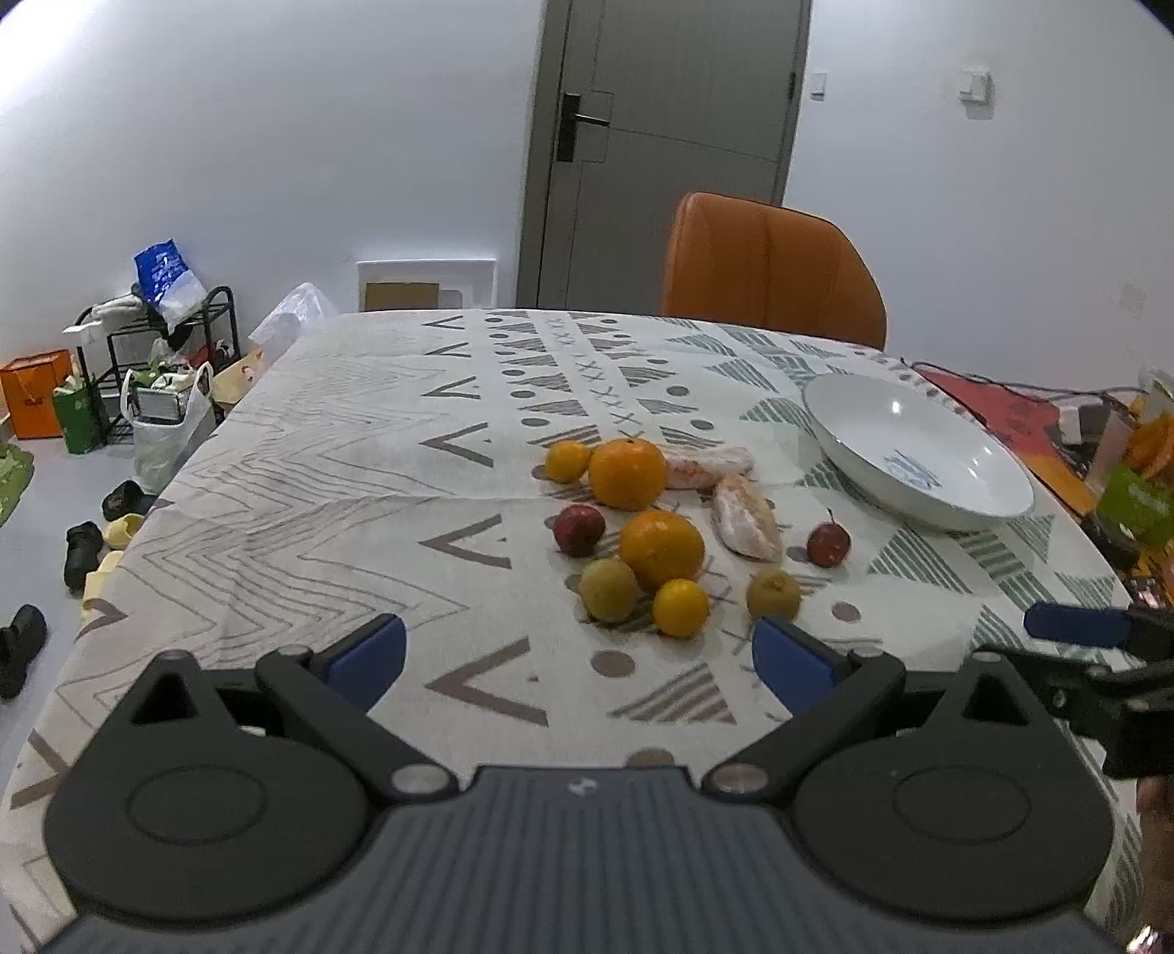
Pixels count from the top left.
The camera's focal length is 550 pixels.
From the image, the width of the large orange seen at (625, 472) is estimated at 0.043 m.
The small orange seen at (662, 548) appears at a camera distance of 0.237 m.
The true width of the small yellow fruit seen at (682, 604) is 0.024 m.
